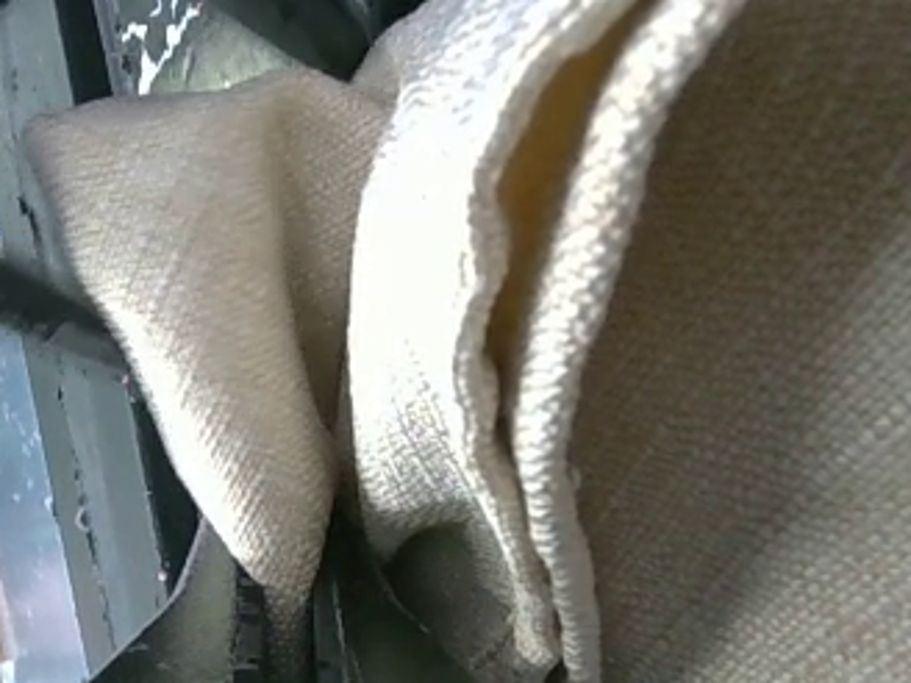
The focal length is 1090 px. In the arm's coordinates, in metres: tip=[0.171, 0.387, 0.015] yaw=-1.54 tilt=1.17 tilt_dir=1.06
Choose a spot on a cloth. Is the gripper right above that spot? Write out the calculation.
Cloth: pixel (715, 290)
Where the gripper would land: (362, 517)
Offset right in the picture ≈ 0.062 m
Offset up in the picture ≈ 0.049 m
Picture right, in the arm's axes = (cos(yaw), sin(yaw)) = (cos(-1.54), sin(-1.54)) = (0.031, -1.000)
Picture up, in the arm's axes = (-sin(yaw), cos(yaw)) = (1.000, 0.031)
Move = offset right × picture right + offset up × picture up = 0.062 × (0.031, -1.000) + 0.049 × (1.000, 0.031) = (0.051, -0.060) m
New position = tip + move = (0.171, 0.387) + (0.051, -0.060) = (0.222, 0.327) m
Distance to move = √(0.051² + (-0.060)²) = 0.079 m
Lined up (within 0.02 m)? 0.079 ≥ 0.02, so no
